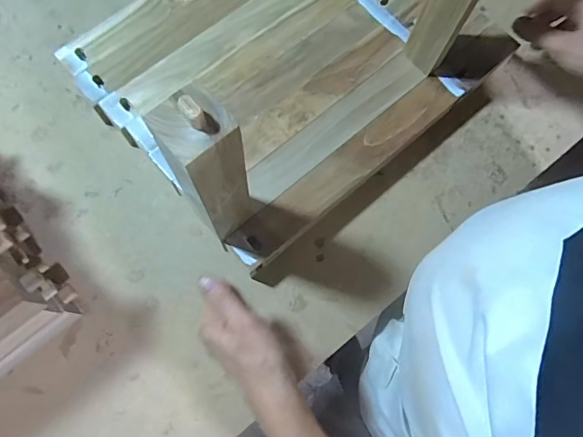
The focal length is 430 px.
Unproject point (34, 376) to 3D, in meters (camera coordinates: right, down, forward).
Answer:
(-0.282, 0.173, 0.468)

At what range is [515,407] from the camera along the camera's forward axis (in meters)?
0.232

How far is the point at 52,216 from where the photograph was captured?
0.520m

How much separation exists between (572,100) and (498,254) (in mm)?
419

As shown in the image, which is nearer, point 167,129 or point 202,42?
point 167,129

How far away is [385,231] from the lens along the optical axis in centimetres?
54.0

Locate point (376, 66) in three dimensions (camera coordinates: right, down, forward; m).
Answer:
(0.106, -0.190, 0.550)

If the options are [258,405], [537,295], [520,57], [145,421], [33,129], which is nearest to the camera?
[537,295]

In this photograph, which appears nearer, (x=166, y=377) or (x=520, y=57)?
(x=166, y=377)

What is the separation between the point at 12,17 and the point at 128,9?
0.173 metres

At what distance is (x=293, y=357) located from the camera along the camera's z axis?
48.7 centimetres

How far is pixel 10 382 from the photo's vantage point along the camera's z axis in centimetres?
46.3

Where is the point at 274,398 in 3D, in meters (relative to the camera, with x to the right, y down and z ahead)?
(-0.014, 0.151, 0.361)

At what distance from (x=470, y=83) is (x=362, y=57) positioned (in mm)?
137

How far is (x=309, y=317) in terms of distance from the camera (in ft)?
1.657

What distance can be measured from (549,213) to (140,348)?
0.420 meters

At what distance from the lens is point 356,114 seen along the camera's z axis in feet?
1.741

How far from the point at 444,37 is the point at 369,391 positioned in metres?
0.421

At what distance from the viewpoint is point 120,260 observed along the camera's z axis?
0.509m

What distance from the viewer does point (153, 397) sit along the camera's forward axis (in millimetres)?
469

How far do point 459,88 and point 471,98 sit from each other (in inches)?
2.29

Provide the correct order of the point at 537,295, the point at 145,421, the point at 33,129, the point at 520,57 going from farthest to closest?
the point at 520,57
the point at 33,129
the point at 145,421
the point at 537,295
